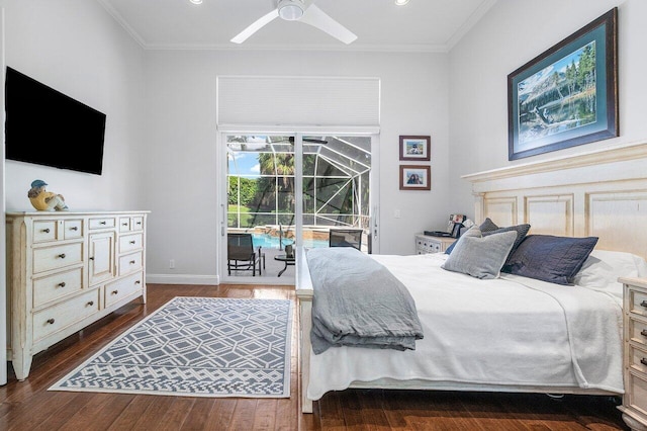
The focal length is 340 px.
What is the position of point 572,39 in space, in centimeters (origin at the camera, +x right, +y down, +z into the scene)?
(185, -131, 253)

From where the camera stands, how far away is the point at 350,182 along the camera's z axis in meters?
4.86

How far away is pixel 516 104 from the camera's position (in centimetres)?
317

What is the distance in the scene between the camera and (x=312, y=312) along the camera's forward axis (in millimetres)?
1754

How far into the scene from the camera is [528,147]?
3.02 m

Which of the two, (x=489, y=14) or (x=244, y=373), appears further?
(x=489, y=14)

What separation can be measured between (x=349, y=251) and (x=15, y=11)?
10.5 ft

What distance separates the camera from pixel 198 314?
132 inches

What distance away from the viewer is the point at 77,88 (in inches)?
130

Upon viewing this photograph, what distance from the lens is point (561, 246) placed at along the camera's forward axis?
2166mm

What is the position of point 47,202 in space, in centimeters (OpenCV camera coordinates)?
(-205, -9, 252)

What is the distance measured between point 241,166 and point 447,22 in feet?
10.4

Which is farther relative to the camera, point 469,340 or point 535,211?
point 535,211

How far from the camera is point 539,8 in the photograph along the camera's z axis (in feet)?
9.62

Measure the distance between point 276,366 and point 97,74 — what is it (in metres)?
3.55

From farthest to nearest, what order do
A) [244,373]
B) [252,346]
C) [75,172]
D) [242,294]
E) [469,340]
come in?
1. [242,294]
2. [75,172]
3. [252,346]
4. [244,373]
5. [469,340]

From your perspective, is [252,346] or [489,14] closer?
[252,346]

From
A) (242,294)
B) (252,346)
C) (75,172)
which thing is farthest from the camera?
(242,294)

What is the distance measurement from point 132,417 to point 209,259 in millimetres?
2994

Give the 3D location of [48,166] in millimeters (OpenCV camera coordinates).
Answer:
(-2338, -416, 2879)

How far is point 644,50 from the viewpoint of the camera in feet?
6.65

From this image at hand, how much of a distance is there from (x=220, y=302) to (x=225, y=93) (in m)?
2.78

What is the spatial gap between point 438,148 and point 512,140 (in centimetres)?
147
